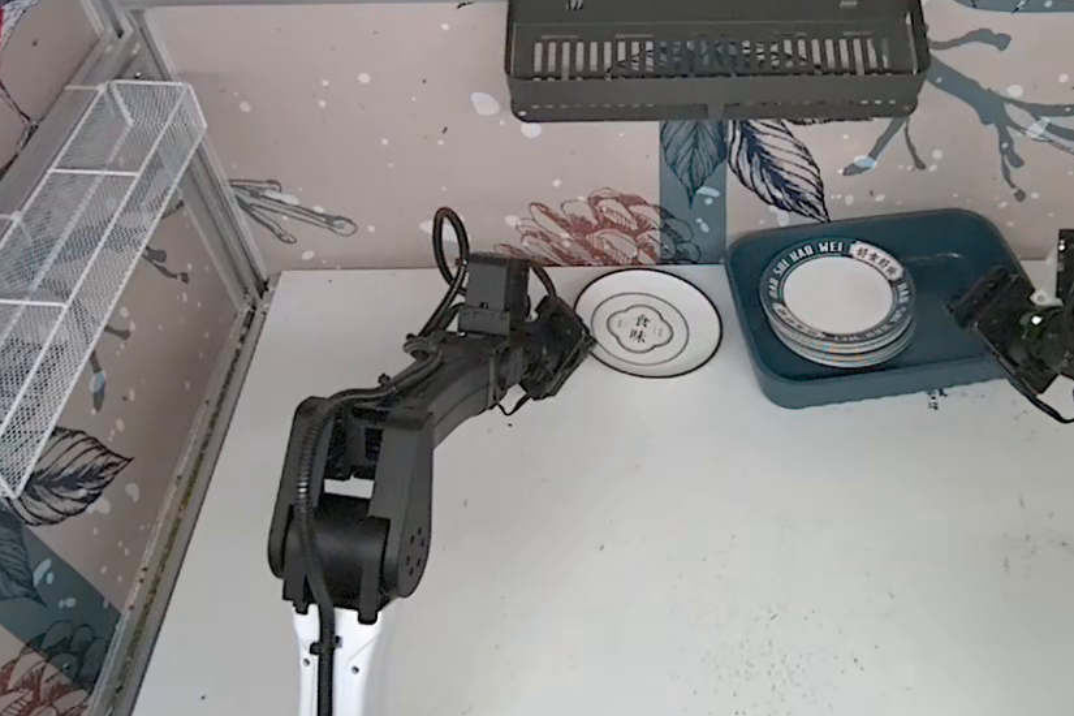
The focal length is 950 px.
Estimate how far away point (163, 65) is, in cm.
102.2
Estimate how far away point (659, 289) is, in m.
1.163
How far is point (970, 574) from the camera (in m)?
0.957
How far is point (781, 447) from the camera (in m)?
1.072
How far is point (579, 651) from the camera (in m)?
0.907
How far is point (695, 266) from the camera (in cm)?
125.0
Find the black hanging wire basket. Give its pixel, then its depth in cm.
(654, 51), 107.5 cm
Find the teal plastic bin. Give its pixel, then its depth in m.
(786, 376), 1.076 m
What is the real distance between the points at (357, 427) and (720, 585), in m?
0.444
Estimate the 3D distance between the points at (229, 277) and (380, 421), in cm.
68.5
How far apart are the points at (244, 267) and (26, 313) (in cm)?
45.7
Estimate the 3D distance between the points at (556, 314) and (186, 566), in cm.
45.9
